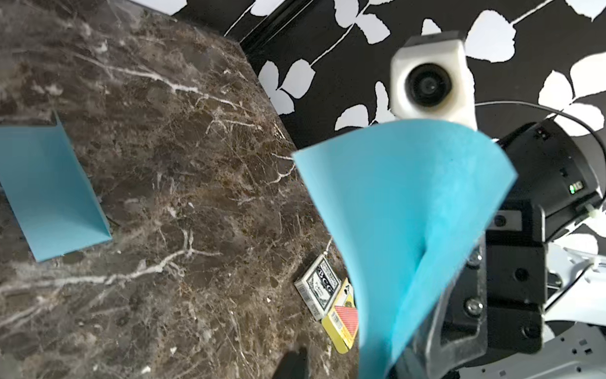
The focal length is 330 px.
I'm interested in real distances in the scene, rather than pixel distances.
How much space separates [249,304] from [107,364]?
169 mm

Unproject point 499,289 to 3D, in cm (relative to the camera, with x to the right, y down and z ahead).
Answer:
(9.1, 4.4, 14.4)

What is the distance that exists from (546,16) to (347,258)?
2.497ft

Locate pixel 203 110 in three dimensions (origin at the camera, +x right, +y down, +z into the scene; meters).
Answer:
(-0.158, -0.121, 0.566)

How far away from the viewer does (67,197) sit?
340 millimetres

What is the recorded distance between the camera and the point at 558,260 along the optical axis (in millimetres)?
256

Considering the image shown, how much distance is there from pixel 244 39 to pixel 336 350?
2.268 feet

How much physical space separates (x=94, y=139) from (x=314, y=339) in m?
0.37

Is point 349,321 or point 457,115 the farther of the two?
point 349,321

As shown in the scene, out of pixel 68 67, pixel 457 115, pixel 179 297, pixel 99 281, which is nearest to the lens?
pixel 457 115

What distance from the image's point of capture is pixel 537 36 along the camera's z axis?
1.940 feet

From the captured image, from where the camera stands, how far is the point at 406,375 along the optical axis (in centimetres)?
7.8

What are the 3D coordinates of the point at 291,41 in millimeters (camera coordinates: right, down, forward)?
(-23, -349, 831)

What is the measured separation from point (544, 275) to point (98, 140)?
42.5 cm

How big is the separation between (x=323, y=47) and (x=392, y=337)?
2.627ft

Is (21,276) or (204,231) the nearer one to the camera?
(21,276)

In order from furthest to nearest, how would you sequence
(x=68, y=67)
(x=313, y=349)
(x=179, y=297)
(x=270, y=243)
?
1. (x=270, y=243)
2. (x=313, y=349)
3. (x=68, y=67)
4. (x=179, y=297)

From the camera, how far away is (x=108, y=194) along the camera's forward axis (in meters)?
0.37

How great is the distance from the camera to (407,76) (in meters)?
0.14

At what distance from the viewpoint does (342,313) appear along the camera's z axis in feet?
1.84

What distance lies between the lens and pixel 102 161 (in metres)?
0.38

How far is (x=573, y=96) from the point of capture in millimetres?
581
